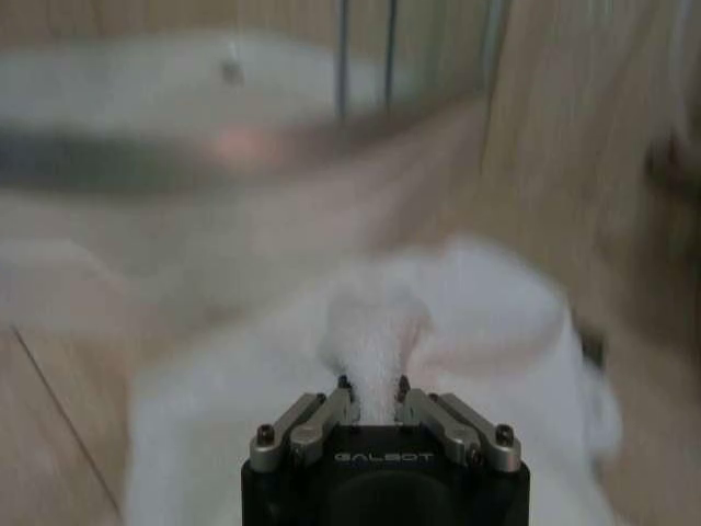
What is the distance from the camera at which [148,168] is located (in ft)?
0.819

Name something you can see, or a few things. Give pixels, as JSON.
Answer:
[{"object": "towel", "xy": [438, 329]}]
